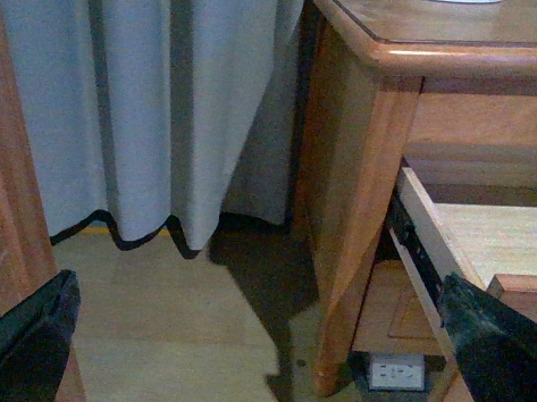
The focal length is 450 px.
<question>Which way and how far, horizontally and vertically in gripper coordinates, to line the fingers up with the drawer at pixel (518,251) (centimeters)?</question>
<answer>Shift 25.2 cm to the right and 16.7 cm down.</answer>
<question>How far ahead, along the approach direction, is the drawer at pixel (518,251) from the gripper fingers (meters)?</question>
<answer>Close to 0.234 m.</answer>
